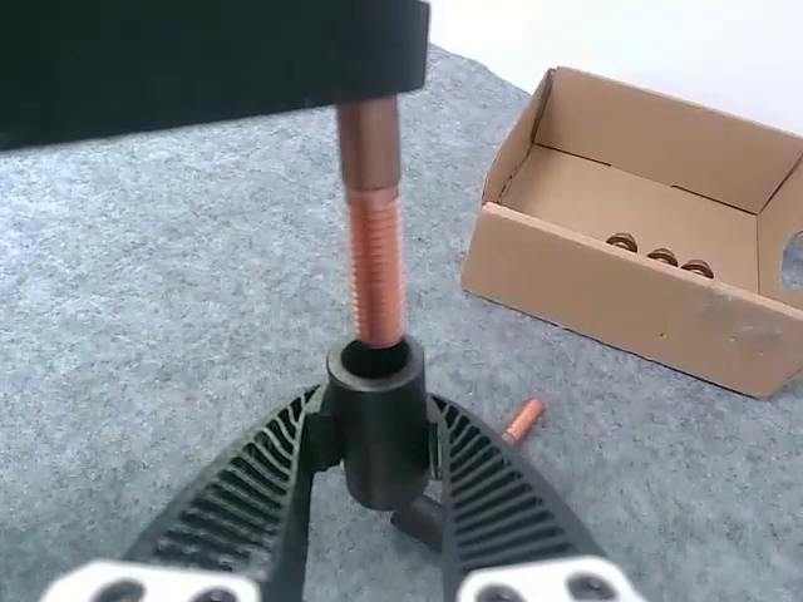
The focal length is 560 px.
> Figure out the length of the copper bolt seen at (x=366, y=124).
The span of the copper bolt seen at (x=366, y=124) along its longest direction is 4.2 centimetres.
